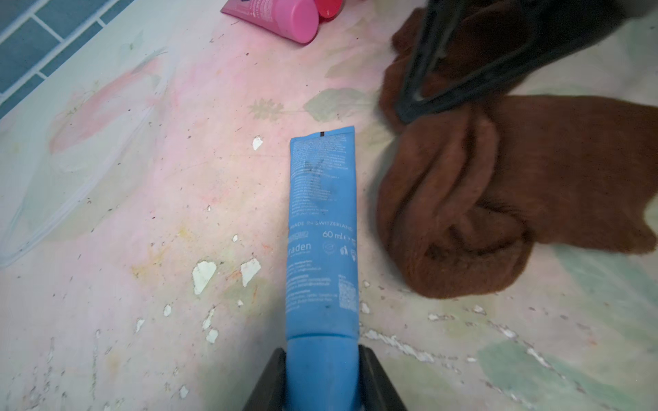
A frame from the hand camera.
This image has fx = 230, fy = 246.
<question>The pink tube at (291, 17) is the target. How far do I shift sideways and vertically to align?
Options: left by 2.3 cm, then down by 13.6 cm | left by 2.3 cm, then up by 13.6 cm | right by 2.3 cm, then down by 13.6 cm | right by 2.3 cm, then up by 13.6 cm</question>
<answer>left by 2.3 cm, then up by 13.6 cm</answer>
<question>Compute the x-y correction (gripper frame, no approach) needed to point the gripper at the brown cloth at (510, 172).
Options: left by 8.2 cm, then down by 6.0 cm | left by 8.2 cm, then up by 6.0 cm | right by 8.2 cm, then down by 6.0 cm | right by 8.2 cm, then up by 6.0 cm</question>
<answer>right by 8.2 cm, then up by 6.0 cm</answer>
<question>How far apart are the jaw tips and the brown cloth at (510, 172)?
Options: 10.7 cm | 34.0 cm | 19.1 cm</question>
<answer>10.7 cm</answer>
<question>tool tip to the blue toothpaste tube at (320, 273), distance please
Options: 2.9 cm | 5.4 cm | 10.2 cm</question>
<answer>2.9 cm</answer>
